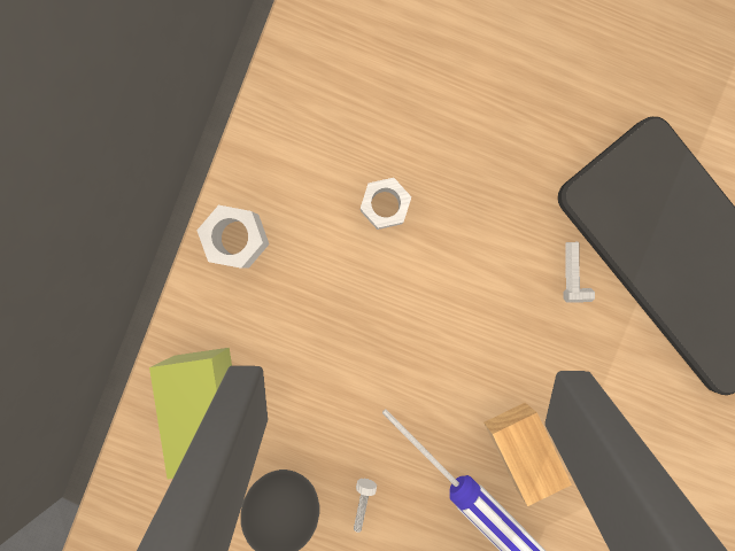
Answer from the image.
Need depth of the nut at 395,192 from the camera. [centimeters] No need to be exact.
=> Roughly 24 centimetres.
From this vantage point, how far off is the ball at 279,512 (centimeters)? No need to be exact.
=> Close to 22 centimetres.
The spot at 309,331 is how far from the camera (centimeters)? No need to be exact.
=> The depth is 26 centimetres.
